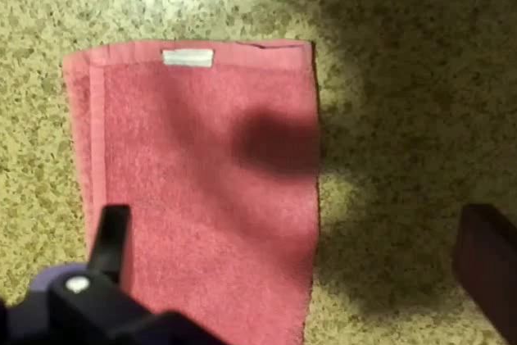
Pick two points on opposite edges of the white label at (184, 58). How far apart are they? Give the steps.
Real size ≈ 2.9 cm
Opposite edges: (162, 58), (212, 58)
Apparent size = 212 - 162 = 50 px
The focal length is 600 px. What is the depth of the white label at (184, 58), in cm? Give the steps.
Distance = focal length × real size / apparent size = 600 × 2.9 / 50 = 34.8 cm
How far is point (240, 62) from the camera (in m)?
0.344
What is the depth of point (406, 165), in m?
0.361
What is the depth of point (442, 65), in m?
0.341
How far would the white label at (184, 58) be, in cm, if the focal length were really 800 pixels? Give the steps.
Distance = focal length × real size / apparent size = 800 × 2.9 / 50 = 46.4 cm
